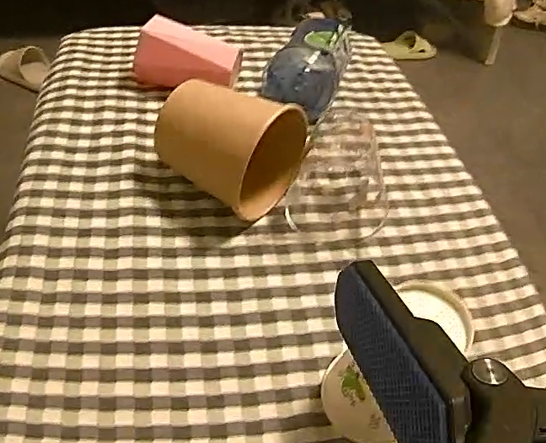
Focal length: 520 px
Can you tell how far pixel (302, 86) is from the camera? A rough figure will do. Answer in a sentence.
In this image, the depth of pixel (302, 86) is roughly 47 cm.

Is it the case that pixel (153, 298) is closer to the camera than pixel (190, 205)?
Yep.

Find the real distance, not the image one, between pixel (302, 86) and pixel (190, 205). A rough figure will do. Answer in a sentence.
The segment joining pixel (302, 86) and pixel (190, 205) has a length of 16 cm.

